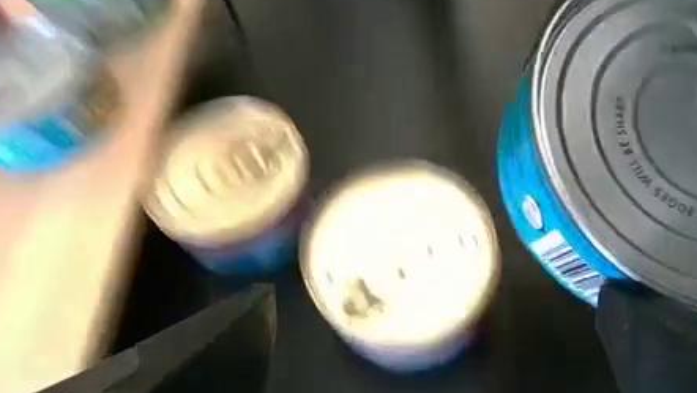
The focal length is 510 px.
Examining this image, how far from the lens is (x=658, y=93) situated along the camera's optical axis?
11.2 cm

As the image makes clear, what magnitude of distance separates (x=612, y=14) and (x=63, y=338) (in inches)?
9.73

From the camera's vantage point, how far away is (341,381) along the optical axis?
0.776 feet

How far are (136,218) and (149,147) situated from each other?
4.6cm

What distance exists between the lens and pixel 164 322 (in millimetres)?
266

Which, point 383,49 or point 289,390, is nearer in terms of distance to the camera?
point 289,390

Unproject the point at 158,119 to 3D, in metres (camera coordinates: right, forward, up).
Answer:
(-0.110, 0.309, 0.045)

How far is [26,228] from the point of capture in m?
0.275

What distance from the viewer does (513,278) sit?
0.248 metres

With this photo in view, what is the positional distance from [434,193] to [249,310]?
154 millimetres

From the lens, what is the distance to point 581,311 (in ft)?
0.762

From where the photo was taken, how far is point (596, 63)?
116 millimetres

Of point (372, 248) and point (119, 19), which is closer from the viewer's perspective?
point (372, 248)

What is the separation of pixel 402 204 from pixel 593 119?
0.127 meters

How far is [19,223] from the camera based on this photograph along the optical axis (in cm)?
27.7

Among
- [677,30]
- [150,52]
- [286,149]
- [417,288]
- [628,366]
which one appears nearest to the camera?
[628,366]

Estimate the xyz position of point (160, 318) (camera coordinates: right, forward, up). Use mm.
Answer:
(-96, 268, -62)

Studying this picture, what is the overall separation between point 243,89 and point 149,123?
76mm

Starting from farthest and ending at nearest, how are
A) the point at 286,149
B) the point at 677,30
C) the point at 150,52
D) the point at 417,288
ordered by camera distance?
the point at 150,52 → the point at 286,149 → the point at 417,288 → the point at 677,30

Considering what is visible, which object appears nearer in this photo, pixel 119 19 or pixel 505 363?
pixel 505 363

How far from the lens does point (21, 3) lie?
0.389m

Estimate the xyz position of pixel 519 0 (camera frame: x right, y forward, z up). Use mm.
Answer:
(124, 362, 141)

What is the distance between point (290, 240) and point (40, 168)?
0.146 meters
